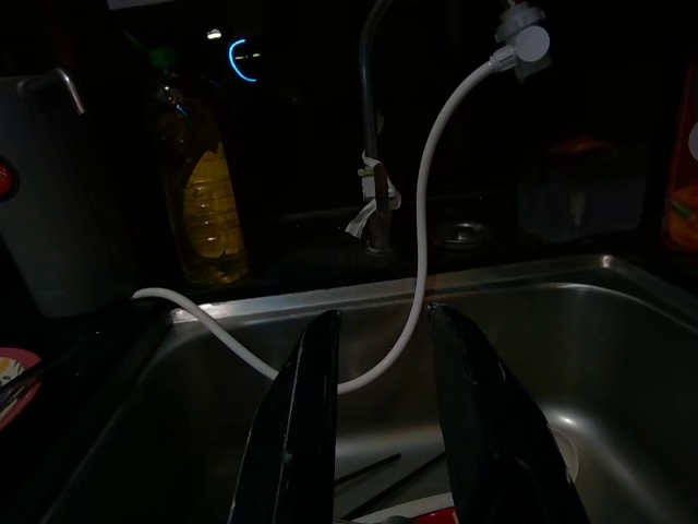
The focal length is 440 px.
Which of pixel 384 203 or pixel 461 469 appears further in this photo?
pixel 384 203

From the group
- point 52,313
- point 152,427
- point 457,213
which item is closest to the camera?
point 152,427

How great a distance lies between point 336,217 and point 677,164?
36.9cm

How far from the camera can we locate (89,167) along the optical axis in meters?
0.45

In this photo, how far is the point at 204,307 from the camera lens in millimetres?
497

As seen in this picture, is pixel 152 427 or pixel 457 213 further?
pixel 457 213

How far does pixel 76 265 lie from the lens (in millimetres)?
451

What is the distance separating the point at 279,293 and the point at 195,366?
0.12 metres

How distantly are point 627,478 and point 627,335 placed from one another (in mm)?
141

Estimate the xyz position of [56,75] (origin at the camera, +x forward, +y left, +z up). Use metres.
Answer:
(0.346, 0.228, 0.141)

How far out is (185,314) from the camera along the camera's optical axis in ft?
1.62

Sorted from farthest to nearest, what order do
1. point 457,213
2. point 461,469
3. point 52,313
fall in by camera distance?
point 457,213 → point 52,313 → point 461,469

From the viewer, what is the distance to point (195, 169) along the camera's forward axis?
488mm

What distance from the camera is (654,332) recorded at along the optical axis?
416 millimetres

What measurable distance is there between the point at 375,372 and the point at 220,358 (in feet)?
0.55

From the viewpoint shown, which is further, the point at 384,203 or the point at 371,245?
the point at 371,245

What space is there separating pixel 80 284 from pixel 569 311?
52.3 centimetres

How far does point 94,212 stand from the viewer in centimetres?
45.4

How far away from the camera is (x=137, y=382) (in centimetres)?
40.3

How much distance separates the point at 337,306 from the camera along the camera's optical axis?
1.626 ft

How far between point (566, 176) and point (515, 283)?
13.2 cm

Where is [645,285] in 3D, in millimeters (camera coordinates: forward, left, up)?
(450, -307, -30)

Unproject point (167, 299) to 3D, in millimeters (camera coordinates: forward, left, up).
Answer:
(504, 205, -50)
